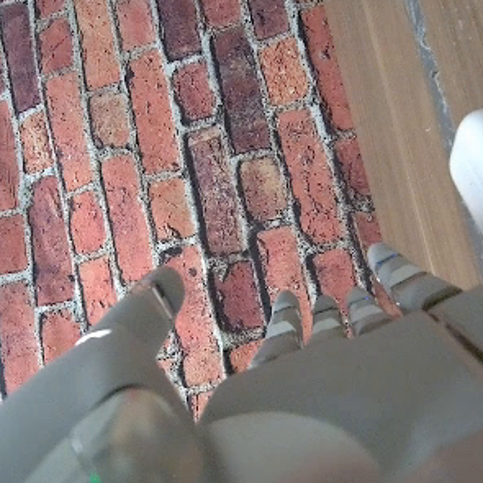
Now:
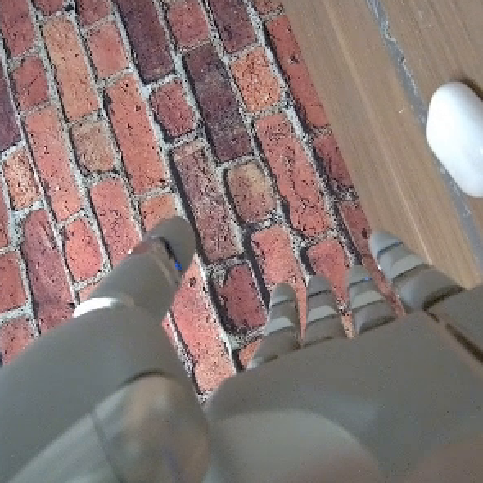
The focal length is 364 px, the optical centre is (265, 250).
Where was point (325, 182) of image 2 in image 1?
[341, 189]
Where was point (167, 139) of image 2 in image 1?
[185, 122]
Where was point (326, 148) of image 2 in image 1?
[348, 153]
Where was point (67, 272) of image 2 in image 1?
[70, 243]
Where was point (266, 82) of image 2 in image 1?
[293, 75]
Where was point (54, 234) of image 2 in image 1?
[62, 204]
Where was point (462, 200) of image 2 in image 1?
[482, 241]
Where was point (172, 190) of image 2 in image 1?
[183, 175]
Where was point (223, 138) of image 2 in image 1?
[241, 128]
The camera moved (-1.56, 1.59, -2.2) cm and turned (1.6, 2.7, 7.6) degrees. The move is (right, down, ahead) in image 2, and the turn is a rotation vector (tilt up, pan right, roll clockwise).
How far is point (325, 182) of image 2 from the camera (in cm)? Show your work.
Match in image 1: (341, 189)
Lens distortion: small, but non-square pixels can throw off triangulation
Depth by eye ≈ 52.8 cm
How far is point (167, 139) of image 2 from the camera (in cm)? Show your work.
Match in image 1: (185, 122)
Lens distortion: small, but non-square pixels can throw off triangulation
Depth by eye ≈ 56.1 cm
